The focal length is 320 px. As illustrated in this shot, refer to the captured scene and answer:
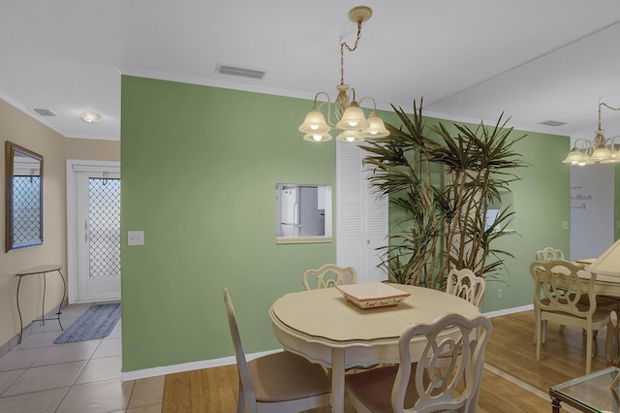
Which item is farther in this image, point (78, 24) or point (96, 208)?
point (96, 208)

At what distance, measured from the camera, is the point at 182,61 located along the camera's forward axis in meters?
2.52

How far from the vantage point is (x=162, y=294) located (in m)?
2.73

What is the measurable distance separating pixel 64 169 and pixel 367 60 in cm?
453

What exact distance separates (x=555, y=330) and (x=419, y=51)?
2.47 m

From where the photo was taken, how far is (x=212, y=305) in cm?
286

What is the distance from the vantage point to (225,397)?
2.37 meters

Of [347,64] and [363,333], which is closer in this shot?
[363,333]

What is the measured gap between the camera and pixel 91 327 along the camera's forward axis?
382 centimetres

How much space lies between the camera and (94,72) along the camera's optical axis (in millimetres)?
2699

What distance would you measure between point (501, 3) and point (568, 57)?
2.84ft

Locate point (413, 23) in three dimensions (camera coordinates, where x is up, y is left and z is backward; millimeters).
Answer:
(1148, -648, -2020)

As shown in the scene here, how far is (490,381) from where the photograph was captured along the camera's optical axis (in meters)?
2.55

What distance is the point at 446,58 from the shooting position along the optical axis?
2.50m

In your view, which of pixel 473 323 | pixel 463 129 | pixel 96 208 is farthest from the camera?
pixel 96 208

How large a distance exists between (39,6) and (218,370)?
2.83 metres

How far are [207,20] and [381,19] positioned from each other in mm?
1069

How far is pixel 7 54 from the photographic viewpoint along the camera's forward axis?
7.89 ft

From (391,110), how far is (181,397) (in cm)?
331

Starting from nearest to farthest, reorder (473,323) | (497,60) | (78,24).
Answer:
1. (473,323)
2. (78,24)
3. (497,60)

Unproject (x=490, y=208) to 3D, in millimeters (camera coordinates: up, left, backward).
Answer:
(-22, -1639, -2916)

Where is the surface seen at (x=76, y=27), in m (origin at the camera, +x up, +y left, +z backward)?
(1.14, 1.49, -2.04)

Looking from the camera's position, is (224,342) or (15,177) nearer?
(224,342)
